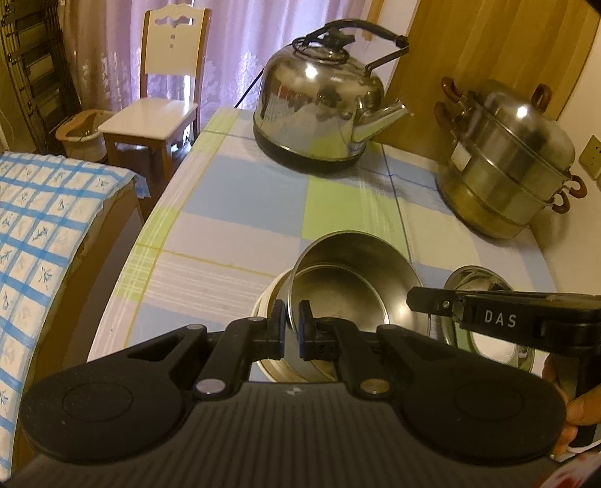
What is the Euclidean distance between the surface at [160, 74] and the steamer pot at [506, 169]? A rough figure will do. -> roughly 155 centimeters
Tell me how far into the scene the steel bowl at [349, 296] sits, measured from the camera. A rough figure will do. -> roughly 21 centimeters
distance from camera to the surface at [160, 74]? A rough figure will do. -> roughly 119 centimeters
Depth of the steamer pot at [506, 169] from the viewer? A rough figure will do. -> roughly 37 centimeters
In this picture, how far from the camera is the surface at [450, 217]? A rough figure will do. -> roughly 50 centimeters
